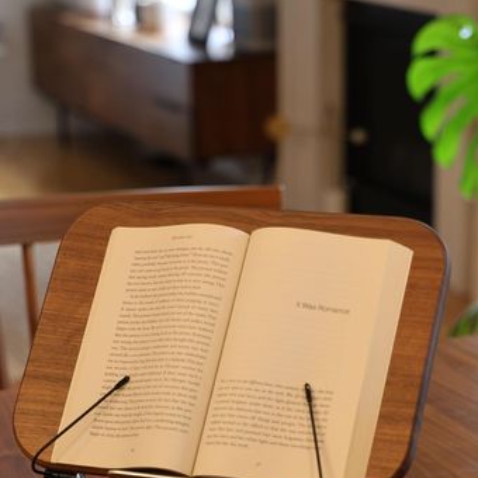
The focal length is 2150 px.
the spot at (173, 304) z distance from camera = 6 feet.
the open book distance from lens = 6 feet.
camera range to the book page located at (297, 346) = 5 feet.
